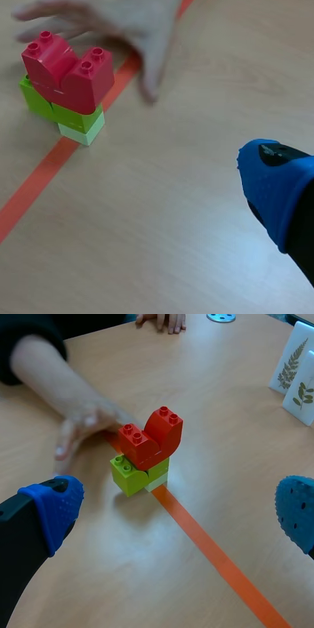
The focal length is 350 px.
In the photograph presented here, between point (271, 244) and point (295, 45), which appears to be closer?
point (271, 244)

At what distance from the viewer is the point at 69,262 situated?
0.893ft

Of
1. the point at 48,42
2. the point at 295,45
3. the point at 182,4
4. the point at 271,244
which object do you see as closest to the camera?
the point at 48,42

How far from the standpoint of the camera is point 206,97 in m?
0.365

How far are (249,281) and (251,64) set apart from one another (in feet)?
0.767

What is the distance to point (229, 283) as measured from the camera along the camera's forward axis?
271 millimetres

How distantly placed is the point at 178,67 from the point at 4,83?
0.194 metres

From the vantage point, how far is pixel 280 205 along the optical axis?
9.7 centimetres

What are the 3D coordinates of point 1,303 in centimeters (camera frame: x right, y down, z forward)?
(-11.6, 11.0, 25.4)

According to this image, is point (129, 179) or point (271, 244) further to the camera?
point (129, 179)

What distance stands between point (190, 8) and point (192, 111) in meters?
0.170

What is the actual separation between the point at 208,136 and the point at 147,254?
128 millimetres

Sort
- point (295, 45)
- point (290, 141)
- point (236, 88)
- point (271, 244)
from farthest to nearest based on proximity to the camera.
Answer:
point (295, 45), point (236, 88), point (290, 141), point (271, 244)

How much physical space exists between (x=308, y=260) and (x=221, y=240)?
0.657 ft

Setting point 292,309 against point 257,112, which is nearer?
point 292,309

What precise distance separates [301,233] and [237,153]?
24.1cm

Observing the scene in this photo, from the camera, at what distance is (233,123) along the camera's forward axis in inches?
13.74

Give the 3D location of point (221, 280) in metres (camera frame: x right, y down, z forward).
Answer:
(0.049, 0.094, 0.271)

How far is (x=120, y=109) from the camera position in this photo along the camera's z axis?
353mm

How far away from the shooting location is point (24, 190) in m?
0.302

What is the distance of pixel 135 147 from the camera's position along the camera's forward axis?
1.084ft

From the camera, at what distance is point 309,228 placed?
9.0 centimetres

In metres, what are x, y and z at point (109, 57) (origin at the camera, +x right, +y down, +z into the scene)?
(-0.036, -0.077, 0.263)
